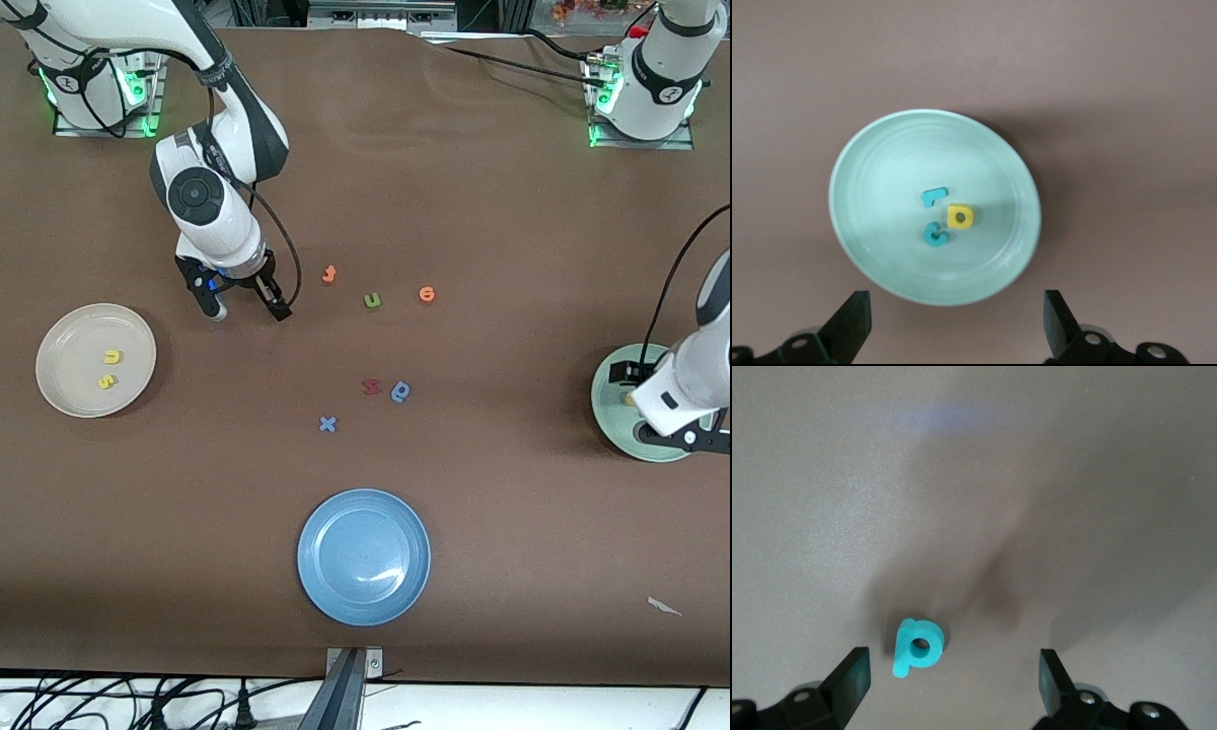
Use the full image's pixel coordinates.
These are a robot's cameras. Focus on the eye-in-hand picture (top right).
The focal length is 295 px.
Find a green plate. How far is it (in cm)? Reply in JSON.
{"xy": [876, 163], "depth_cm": 27.5}
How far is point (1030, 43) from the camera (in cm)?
23.9
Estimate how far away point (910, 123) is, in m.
0.252
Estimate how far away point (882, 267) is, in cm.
30.3
